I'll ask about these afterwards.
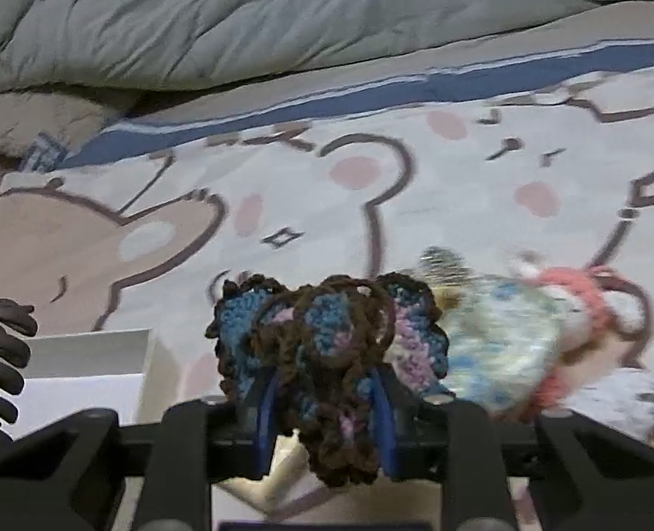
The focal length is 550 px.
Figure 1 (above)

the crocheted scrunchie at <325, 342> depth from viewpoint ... 5.1in
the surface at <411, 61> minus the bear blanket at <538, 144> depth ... 7.2in
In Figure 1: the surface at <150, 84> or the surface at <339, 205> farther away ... The surface at <150, 84>
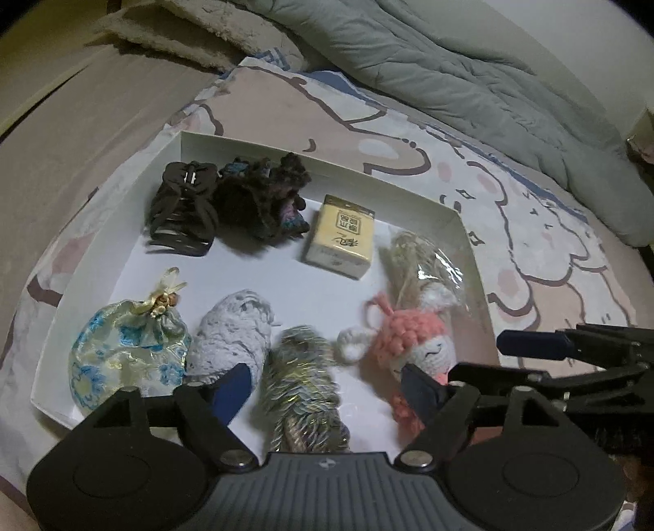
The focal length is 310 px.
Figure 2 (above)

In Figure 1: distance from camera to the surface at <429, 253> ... 15.0in
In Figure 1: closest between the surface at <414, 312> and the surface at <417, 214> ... The surface at <414, 312>
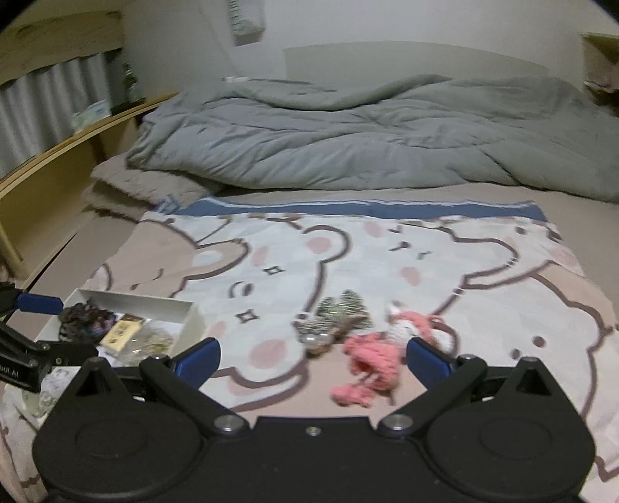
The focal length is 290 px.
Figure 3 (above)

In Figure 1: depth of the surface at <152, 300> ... 18.6in
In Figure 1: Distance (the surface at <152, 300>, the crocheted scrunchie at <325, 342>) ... 14.8in
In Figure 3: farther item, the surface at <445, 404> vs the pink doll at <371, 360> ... The pink doll at <371, 360>
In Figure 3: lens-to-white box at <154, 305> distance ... 15.7in
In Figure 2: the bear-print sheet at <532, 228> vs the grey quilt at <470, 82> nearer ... The bear-print sheet
